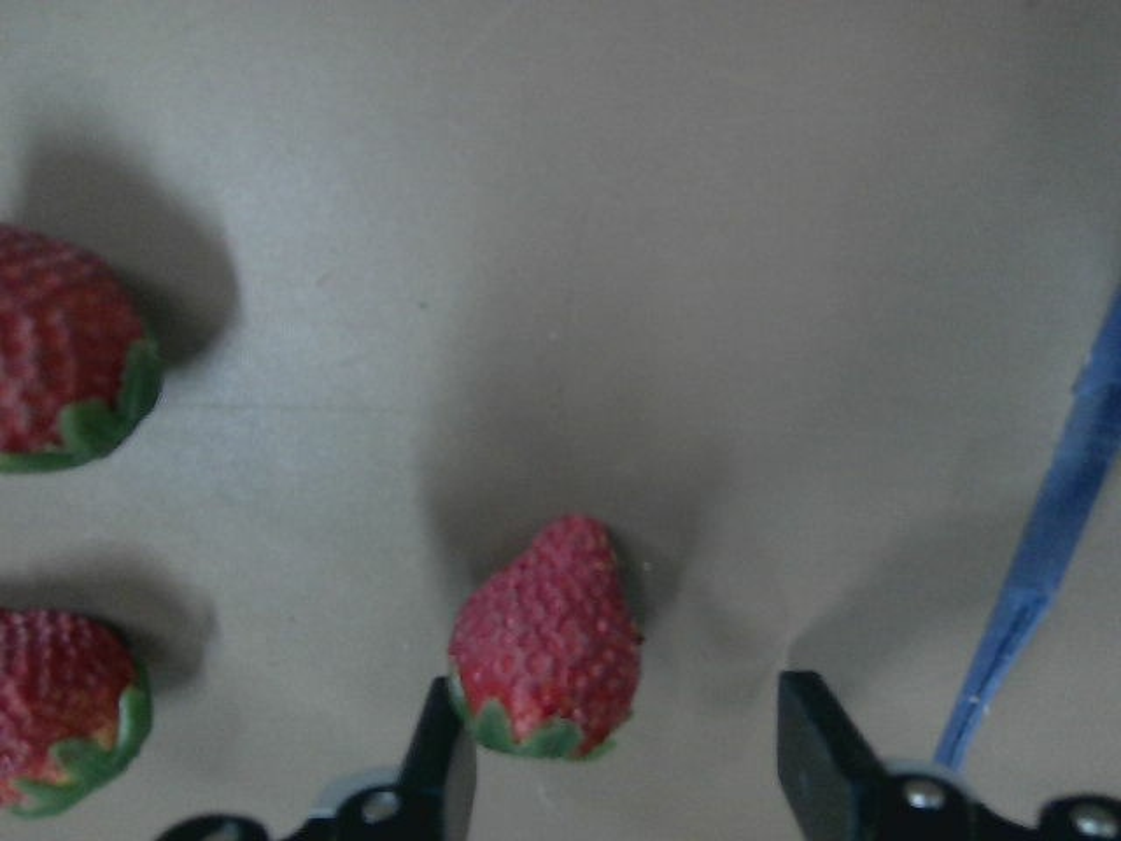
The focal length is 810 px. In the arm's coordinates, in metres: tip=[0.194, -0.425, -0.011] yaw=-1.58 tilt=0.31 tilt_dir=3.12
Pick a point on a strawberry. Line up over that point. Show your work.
Strawberry: at (543, 652)
Where the gripper would land: (624, 715)
Error right in the picture ≈ -0.013 m
Error up in the picture ≈ 0.041 m
Picture right, in the arm's axes = (cos(yaw), sin(yaw)) = (cos(-1.58), sin(-1.58)) = (-0.009, -1.000)
Picture up, in the arm's axes = (-sin(yaw), cos(yaw)) = (1.000, -0.009)
Move = error right × picture right + error up × picture up = -0.013 × (-0.009, -1.000) + 0.041 × (1.000, -0.009) = (0.041, 0.013) m
Target = tip + move = (0.194, -0.425) + (0.041, 0.013) = (0.235, -0.412) m
Length of the move = √(0.041² + 0.013²) = 0.043 m
Lined up already (within 0.02 m)? 0.043 ≥ 0.02, so no
